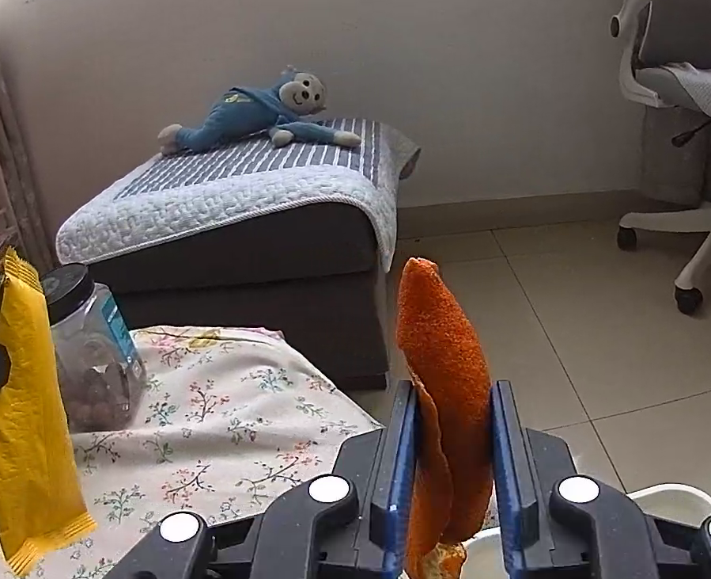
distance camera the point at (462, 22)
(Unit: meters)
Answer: 1.067m
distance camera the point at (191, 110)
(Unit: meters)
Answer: 1.200m
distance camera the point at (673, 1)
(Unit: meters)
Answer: 0.772m
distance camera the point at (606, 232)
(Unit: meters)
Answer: 1.212m
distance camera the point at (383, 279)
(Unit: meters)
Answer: 0.764m
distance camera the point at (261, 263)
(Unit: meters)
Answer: 0.700m
